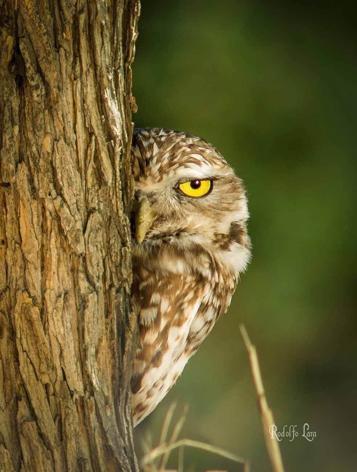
the owl at (181,253) distance to camera	19.1 inches
